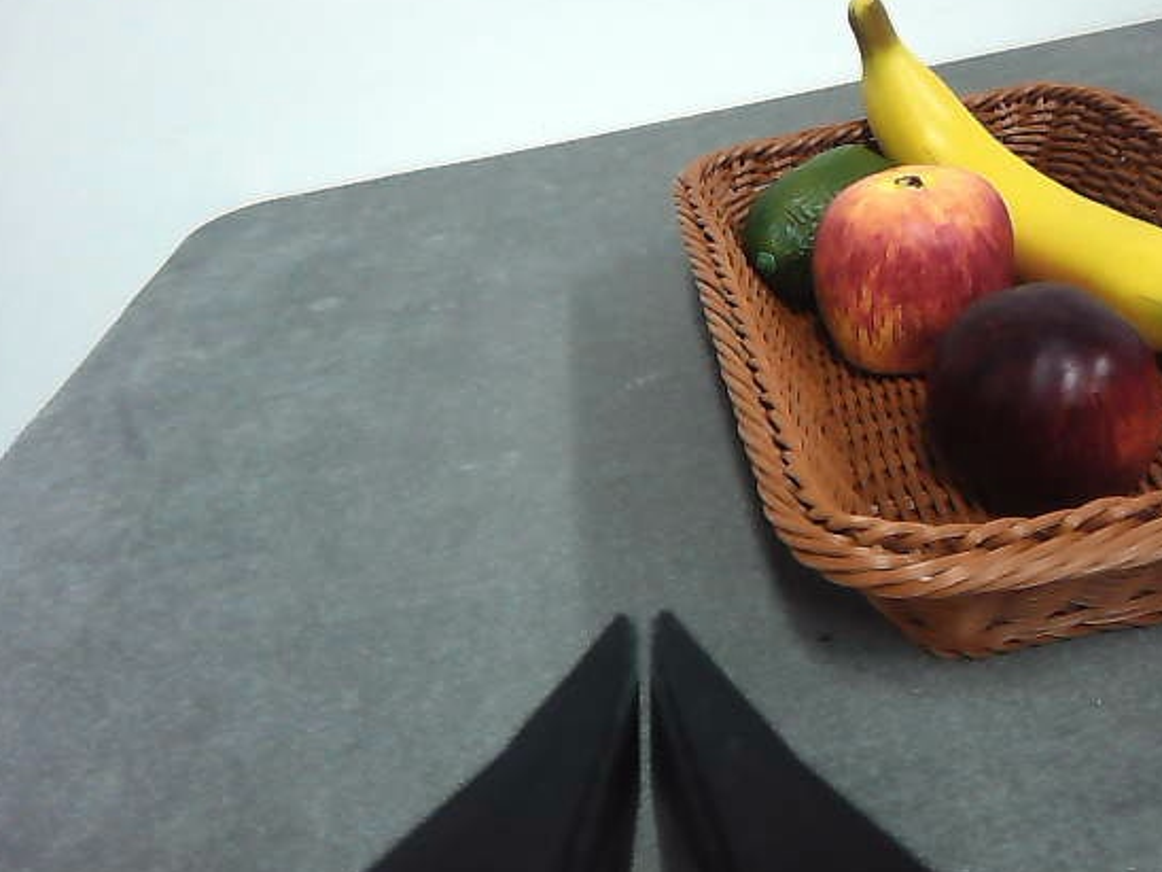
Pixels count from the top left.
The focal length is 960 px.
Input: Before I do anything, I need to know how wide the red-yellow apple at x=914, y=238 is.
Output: 6.6cm
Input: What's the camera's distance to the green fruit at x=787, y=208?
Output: 38.3cm
